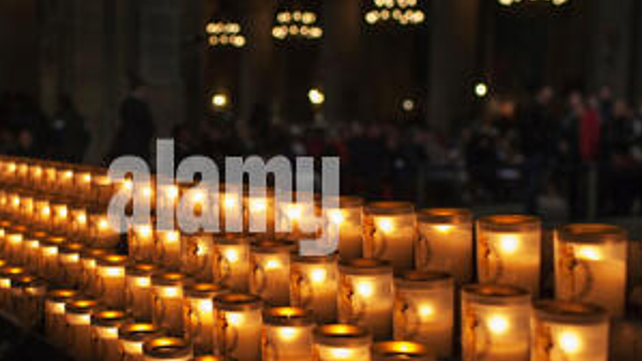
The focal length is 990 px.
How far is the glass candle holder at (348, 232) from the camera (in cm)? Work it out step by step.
Edge pixels: (349, 196), (349, 259)
Physical size ≈ 17.9 cm
Size in pixels = 259 - 196 = 63 px
Distance from the camera = focal length × physical size / size in pixels = 990 × 17.9 / 63 = 281.3 cm
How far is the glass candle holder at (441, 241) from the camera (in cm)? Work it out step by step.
Edge pixels: (458, 208), (458, 282)
Physical size ≈ 18.5 cm
Size in pixels = 282 - 208 = 74 px
Distance from the camera = focal length × physical size / size in pixels = 990 × 18.5 / 74 = 247.5 cm
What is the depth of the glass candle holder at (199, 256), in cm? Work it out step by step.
Edge pixels: (199, 232), (199, 279)
Physical size ≈ 15.1 cm
Size in pixels = 279 - 232 = 47 px
Distance from the camera = focal length × physical size / size in pixels = 990 × 15.1 / 47 = 318.1 cm
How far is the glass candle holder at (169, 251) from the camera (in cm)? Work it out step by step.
Edge pixels: (168, 229), (168, 268)
Physical size ≈ 13.2 cm
Size in pixels = 268 - 229 = 39 px
Distance from the camera = focal length × physical size / size in pixels = 990 × 13.2 / 39 = 335.1 cm
